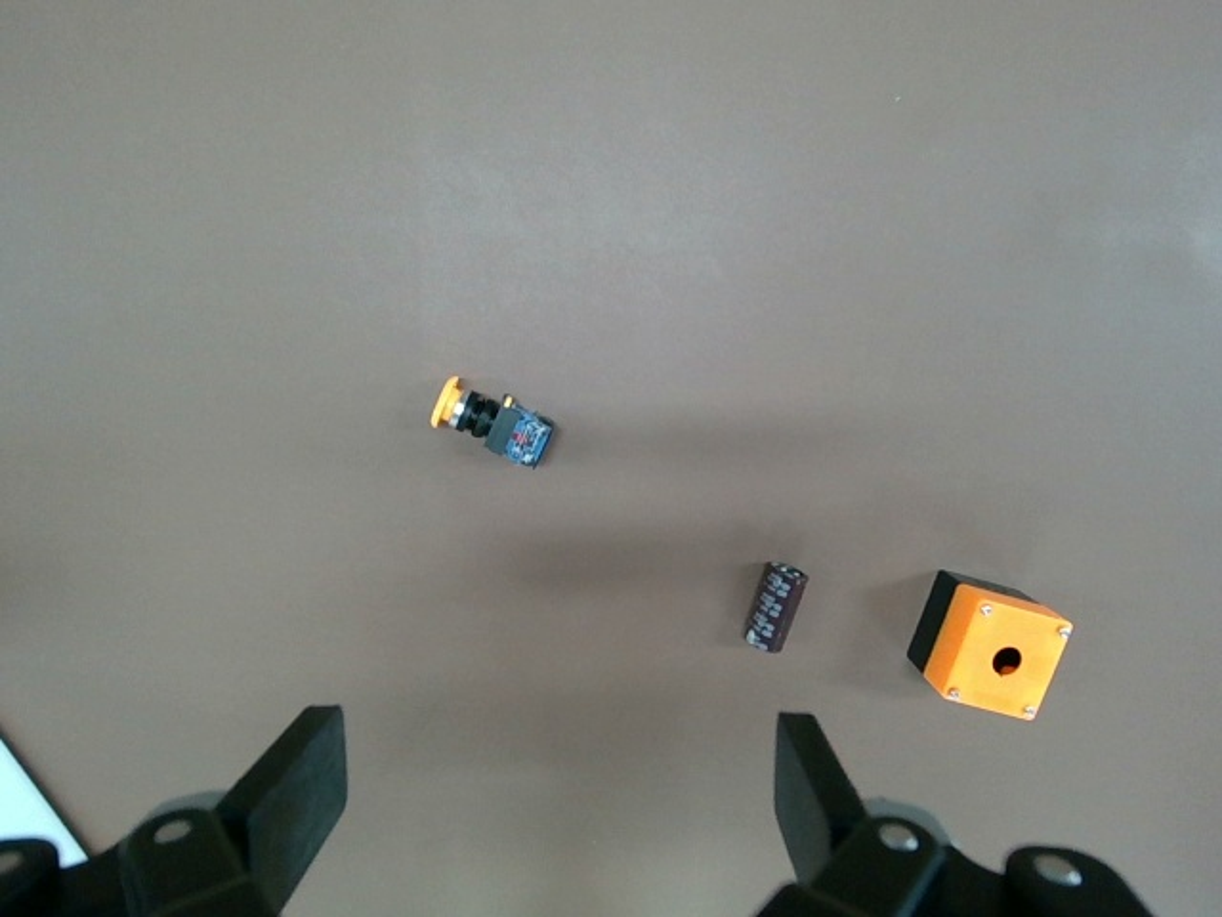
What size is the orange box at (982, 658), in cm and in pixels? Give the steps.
Real size ≈ 8.9 cm
Opposite edges: (964, 704), (1010, 589)
Apparent size = √((1010 - 964)² + (704 - 589)²) = 124 px
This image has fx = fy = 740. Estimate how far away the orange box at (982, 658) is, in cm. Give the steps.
Depth = focal length × real size / apparent size = 740 × 8.9 / 124 = 53.1 cm
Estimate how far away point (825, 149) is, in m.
0.50
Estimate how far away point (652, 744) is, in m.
0.59
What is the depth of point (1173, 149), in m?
0.51
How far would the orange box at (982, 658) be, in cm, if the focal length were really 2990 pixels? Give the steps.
Depth = focal length × real size / apparent size = 2990 × 8.9 / 124 = 214.6 cm
